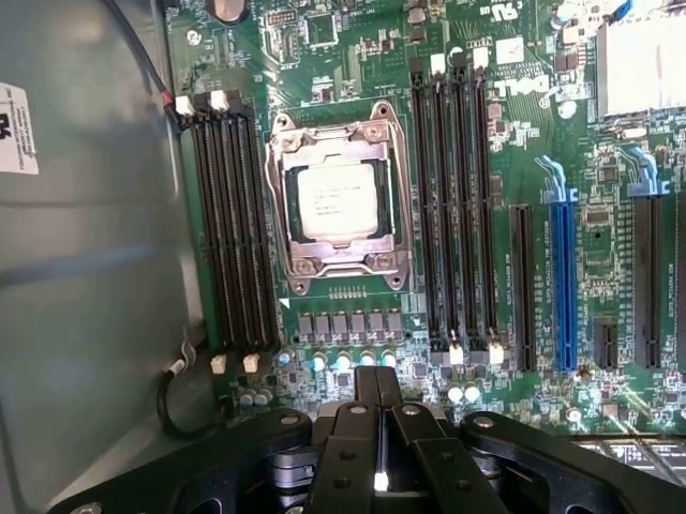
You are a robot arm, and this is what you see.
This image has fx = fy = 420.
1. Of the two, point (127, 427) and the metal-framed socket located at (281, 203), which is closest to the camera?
point (127, 427)
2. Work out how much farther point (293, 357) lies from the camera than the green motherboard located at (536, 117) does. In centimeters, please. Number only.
3.9
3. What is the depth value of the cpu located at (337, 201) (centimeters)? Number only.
23.0
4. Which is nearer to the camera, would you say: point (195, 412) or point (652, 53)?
point (652, 53)
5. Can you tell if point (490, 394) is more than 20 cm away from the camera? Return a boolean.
true
